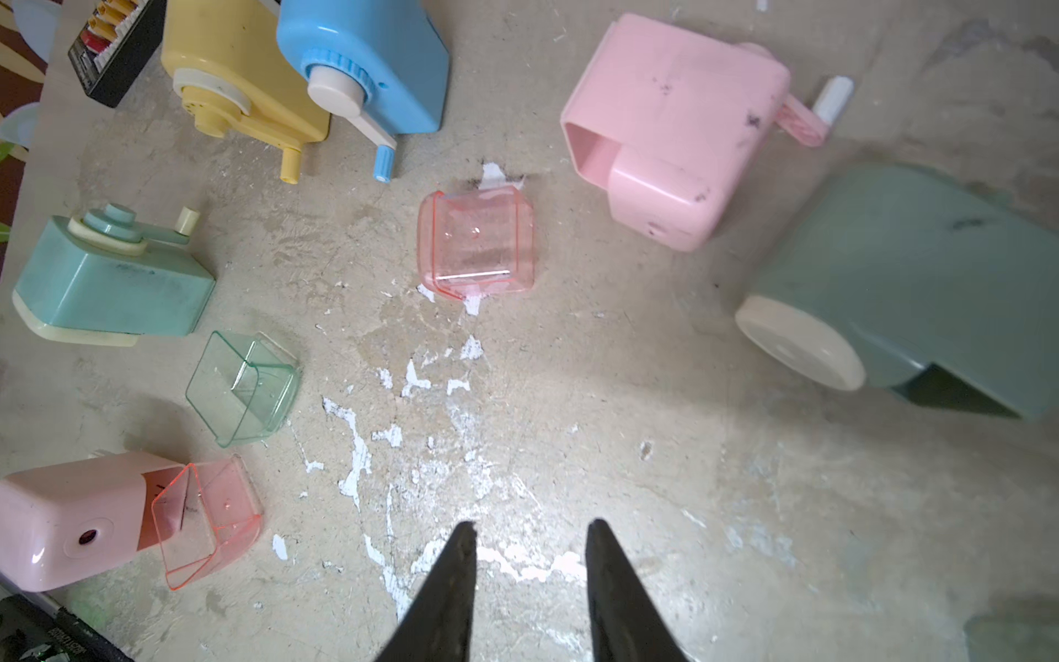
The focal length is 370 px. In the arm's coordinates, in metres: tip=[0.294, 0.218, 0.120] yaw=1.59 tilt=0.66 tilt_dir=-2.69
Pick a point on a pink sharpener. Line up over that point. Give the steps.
Pink sharpener: pixel (670, 126)
Going straight down, the gripper lands at: (591, 458)
Gap right in the picture ≈ 0.042 m
Gap up in the picture ≈ 0.132 m
Picture right, in the arm's axes = (cos(yaw), sin(yaw)) = (cos(1.59), sin(1.59)) = (-0.019, 1.000)
Picture up, in the arm's axes = (-sin(yaw), cos(yaw)) = (-1.000, -0.019)
Move = gap right · picture right + gap up · picture up = 0.042 · (-0.019, 1.000) + 0.132 · (-1.000, -0.019) = (-0.133, 0.039) m
Target = tip + move = (0.294, 0.218) + (-0.133, 0.039) = (0.161, 0.257) m
Distance to move = √((-0.133)² + 0.039²) = 0.139 m
Lined up already (within 0.02 m)? 0.139 ≥ 0.02, so no
